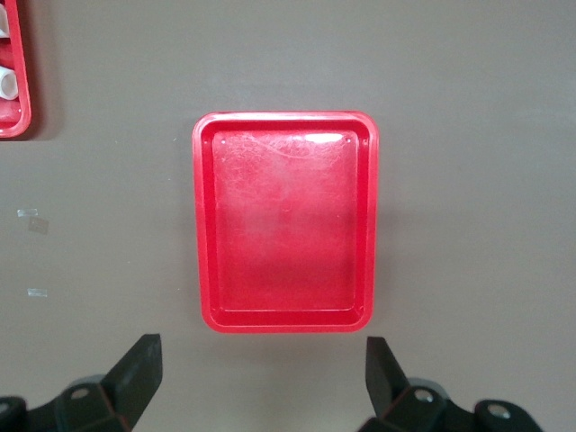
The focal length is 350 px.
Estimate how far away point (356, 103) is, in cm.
51.1
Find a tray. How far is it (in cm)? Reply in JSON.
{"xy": [283, 226], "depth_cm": 54.2}
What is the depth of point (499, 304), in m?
0.564
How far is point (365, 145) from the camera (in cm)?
50.2
